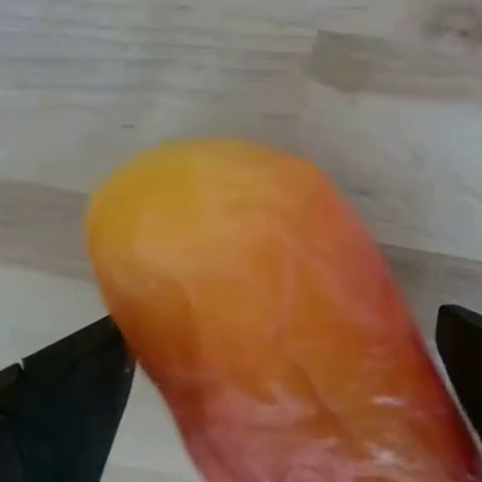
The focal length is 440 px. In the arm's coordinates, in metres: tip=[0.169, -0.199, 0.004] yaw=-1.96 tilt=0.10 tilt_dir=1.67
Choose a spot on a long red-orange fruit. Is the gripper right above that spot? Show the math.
Long red-orange fruit: pixel (256, 308)
Going straight down, the gripper lands at: (285, 321)
Offset right in the picture ≈ -0.005 m
Offset up in the picture ≈ 0.024 m
Picture right, in the arm's axes = (cos(yaw), sin(yaw)) = (cos(-1.96), sin(-1.96)) = (-0.379, -0.925)
Picture up, in the arm's axes = (-sin(yaw), cos(yaw)) = (0.925, -0.379)
Move = offset right · picture right + offset up · picture up = -0.005 · (-0.379, -0.925) + 0.024 · (0.925, -0.379) = (0.024, -0.004) m
Goal = tip + move = (0.169, -0.199) + (0.024, -0.004) = (0.193, -0.203) m
Distance to move = √(0.024² + (-0.004)²) = 0.024 m
Lined up (within 0.02 m)? 0.024 ≥ 0.02, so no
